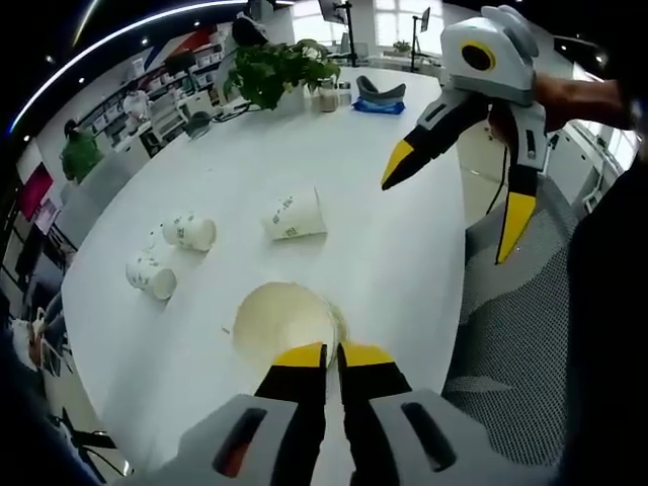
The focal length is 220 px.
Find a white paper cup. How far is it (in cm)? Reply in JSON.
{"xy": [294, 217], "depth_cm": 28.8}
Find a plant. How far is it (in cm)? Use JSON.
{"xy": [268, 70], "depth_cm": 46.5}
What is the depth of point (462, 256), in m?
0.284
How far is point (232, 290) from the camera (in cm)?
28.5
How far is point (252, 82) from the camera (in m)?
0.510
